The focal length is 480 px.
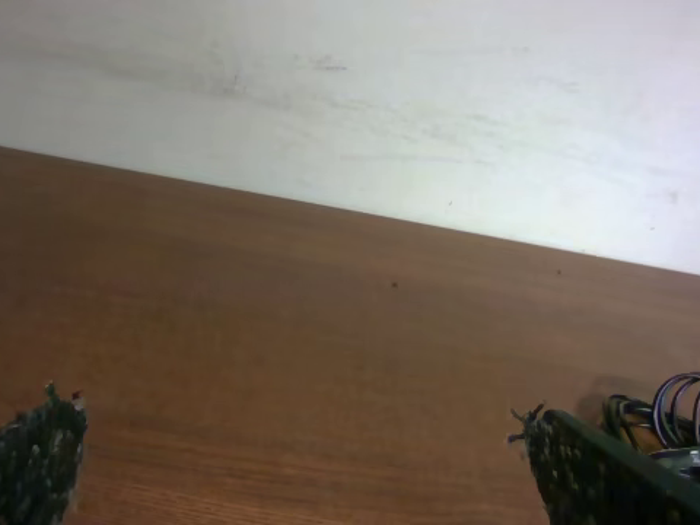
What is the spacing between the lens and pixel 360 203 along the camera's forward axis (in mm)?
637

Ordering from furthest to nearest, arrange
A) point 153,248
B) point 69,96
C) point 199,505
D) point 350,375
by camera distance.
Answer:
point 69,96, point 153,248, point 350,375, point 199,505

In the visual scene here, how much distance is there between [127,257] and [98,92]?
0.270 meters

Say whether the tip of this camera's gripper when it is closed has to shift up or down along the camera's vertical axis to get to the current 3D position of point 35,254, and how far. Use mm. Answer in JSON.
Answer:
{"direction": "up", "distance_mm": 41}

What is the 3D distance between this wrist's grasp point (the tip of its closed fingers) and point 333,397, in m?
0.250

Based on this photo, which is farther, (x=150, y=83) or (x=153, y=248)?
(x=150, y=83)

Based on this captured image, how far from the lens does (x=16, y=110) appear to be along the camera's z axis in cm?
58.0

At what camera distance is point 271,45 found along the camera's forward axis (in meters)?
0.542

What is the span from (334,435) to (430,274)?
25.9 centimetres

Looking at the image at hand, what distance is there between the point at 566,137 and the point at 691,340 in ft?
0.860

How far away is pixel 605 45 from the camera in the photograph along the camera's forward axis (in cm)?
53.8

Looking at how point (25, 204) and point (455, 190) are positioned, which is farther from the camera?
point (455, 190)

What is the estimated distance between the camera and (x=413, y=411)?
1.118 ft

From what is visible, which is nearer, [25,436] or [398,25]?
[25,436]

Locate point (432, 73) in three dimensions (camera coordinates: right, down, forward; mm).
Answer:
(94, -219, 556)

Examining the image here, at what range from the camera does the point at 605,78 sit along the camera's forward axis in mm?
555

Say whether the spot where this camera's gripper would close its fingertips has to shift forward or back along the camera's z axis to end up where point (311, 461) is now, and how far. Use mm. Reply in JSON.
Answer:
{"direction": "forward", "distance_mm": 193}

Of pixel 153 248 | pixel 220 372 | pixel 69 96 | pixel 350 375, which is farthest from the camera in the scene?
pixel 69 96

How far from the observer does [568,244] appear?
0.660 m

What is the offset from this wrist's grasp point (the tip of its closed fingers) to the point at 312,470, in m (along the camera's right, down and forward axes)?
(-0.015, 0.091, 0.188)

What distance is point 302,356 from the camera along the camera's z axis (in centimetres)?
36.6

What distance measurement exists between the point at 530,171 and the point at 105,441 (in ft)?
1.805

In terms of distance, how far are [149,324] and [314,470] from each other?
0.173 meters

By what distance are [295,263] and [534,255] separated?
0.325 metres

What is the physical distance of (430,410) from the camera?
0.346m

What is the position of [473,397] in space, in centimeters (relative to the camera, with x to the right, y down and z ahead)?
(9.3, 10.3, 36.8)

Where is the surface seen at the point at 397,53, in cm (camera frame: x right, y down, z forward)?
(5.3, -23.9, 54.5)
